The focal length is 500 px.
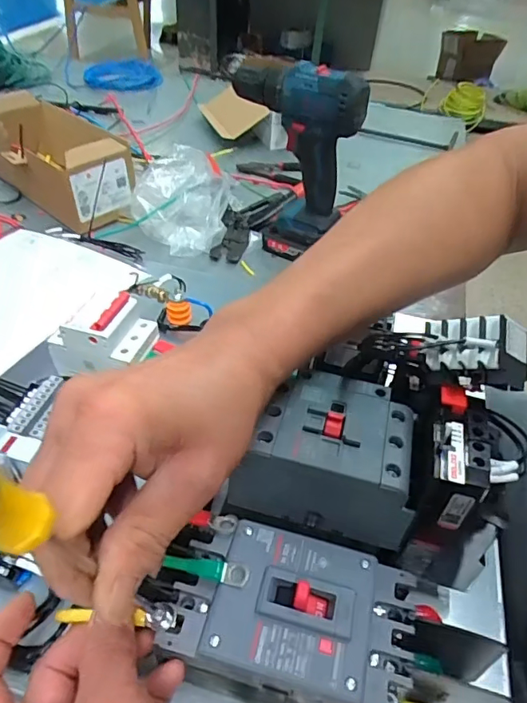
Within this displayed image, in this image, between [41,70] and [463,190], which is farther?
[41,70]

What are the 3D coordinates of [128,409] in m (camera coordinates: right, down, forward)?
(-0.054, 0.023, 0.203)

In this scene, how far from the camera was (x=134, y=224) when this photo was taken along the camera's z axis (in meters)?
0.665

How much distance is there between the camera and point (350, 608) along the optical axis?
0.264 meters

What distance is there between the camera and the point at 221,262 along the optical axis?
2.073 ft

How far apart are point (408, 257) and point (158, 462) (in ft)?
0.646

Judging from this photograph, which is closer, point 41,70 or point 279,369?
point 279,369

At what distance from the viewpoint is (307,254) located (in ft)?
1.013

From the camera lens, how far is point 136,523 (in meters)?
0.209

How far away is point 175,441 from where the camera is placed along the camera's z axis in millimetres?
212

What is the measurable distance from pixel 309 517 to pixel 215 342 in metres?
0.131

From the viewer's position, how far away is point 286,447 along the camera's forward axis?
0.283 meters

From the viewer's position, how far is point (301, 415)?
0.990 feet

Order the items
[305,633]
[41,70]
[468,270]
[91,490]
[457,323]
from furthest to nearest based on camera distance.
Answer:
[41,70] → [468,270] → [457,323] → [305,633] → [91,490]

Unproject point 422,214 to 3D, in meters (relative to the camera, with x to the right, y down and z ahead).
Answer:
(0.100, -0.086, 0.315)

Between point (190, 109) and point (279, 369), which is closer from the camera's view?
point (279, 369)

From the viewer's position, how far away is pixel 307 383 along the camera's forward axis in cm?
31.9

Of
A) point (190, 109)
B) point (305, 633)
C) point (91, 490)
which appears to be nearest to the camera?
point (91, 490)

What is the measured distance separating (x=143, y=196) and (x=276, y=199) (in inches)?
7.58

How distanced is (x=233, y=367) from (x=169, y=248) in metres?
0.445

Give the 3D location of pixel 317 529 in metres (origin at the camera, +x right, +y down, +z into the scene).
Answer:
(0.034, 0.111, 0.315)

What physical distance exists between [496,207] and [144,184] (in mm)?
454

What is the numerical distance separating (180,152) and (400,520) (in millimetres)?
556
